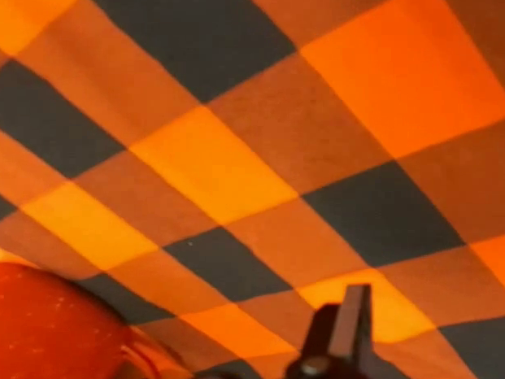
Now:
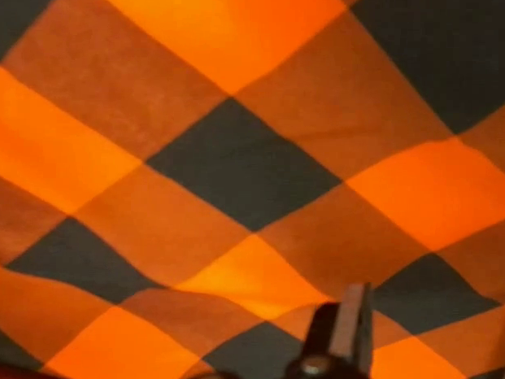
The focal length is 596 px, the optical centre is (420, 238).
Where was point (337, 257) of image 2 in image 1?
out of view
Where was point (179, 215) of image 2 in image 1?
hidden
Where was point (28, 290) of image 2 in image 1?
out of view
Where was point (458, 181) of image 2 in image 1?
out of view
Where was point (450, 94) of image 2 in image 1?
[478, 367]
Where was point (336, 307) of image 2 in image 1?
on the gripper
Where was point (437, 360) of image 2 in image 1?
out of view
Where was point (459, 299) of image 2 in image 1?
out of view
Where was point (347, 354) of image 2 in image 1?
on the gripper
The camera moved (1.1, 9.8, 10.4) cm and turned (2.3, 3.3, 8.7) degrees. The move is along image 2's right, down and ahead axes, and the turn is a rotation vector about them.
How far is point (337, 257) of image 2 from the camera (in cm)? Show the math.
In image 1: out of view, so can't triangulate
Depth by eye ≈ 20.1 cm
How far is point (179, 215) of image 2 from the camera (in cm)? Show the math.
In image 1: hidden, so can't triangulate
Depth by eye ≈ 18.9 cm
